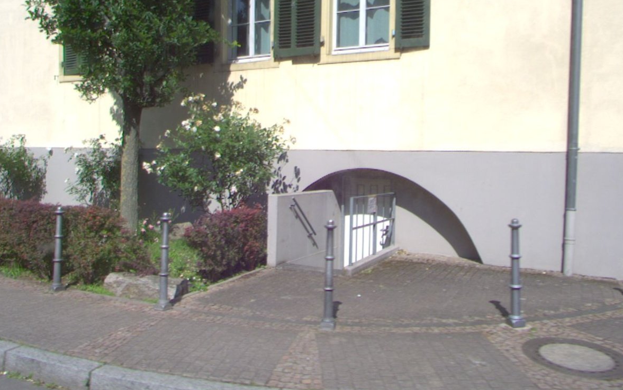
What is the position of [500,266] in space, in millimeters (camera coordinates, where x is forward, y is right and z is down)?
(7047, 2535, 925)

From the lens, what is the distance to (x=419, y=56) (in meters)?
7.38

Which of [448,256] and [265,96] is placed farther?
[265,96]

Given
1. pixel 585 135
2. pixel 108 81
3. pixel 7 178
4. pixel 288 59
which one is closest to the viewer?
pixel 585 135

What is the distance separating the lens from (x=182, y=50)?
24.6 ft

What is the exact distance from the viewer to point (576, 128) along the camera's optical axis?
6424 mm

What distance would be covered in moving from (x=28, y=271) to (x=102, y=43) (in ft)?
11.0

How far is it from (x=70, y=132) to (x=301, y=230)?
6.18m

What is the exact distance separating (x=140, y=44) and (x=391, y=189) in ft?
14.1

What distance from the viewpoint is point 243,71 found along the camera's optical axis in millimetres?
8715

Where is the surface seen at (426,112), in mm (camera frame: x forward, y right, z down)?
(7389, 1643, -1133)

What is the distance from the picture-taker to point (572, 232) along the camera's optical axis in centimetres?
652

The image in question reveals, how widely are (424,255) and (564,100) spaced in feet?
9.34

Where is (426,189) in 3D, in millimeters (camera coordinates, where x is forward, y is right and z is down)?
(7474, 1645, -76)

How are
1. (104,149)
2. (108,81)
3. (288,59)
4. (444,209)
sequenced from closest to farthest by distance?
(108,81) → (444,209) → (288,59) → (104,149)

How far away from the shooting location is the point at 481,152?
7.07 m

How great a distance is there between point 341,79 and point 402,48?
3.45ft

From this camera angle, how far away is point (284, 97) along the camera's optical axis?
8.40m

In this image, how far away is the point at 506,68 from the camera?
6.89 metres

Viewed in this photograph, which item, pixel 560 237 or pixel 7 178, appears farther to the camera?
pixel 7 178

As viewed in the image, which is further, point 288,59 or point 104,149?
point 104,149

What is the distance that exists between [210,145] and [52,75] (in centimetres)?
626

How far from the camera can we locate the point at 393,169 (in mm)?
7654
